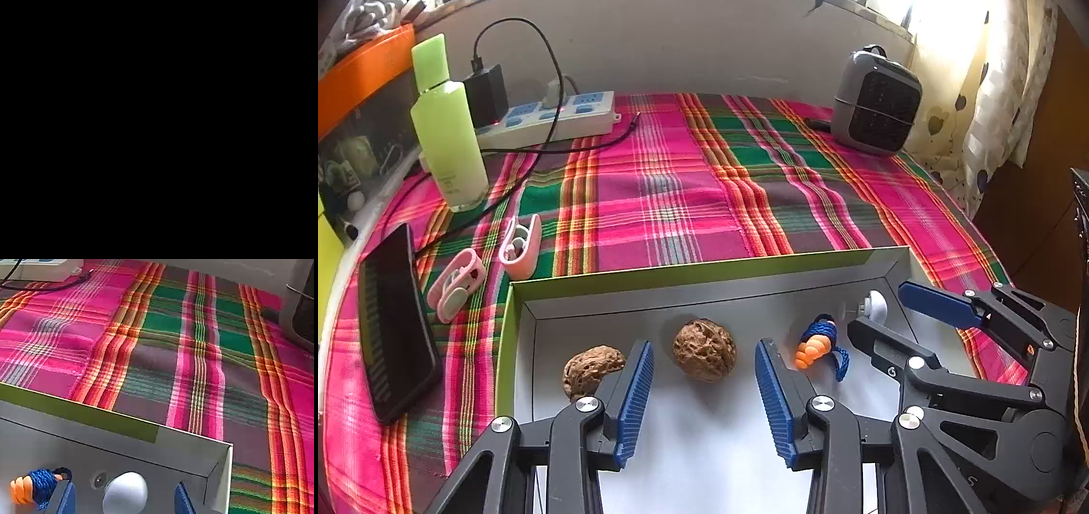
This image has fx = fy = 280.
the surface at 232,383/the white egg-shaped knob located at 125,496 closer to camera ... white egg-shaped knob located at 125,496
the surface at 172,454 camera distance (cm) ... 14.2
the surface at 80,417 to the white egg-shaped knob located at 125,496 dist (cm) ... 4.8
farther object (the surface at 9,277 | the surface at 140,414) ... surface at 9,277
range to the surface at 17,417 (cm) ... 15.0
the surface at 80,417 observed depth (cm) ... 13.8
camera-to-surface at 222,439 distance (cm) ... 17.5
